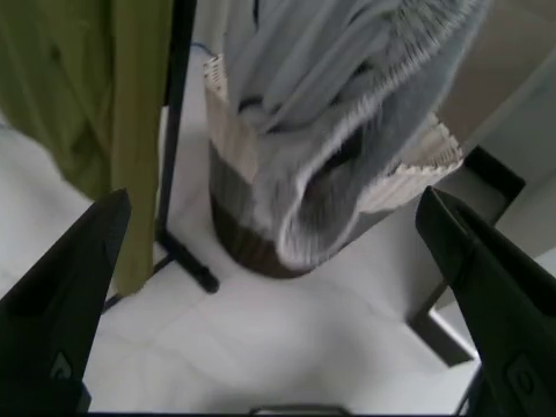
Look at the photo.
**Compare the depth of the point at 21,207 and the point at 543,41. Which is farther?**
The point at 543,41

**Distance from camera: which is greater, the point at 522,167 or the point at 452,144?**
The point at 522,167

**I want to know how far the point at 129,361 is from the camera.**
Approximately 77.0 cm

